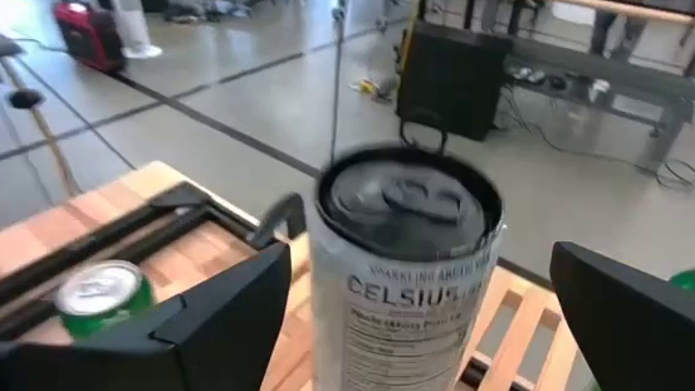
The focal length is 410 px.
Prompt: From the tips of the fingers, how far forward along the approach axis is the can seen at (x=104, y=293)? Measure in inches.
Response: Around 6.8 inches

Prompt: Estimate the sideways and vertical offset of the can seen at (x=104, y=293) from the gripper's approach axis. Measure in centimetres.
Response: Left 23.4 centimetres, down 13.5 centimetres

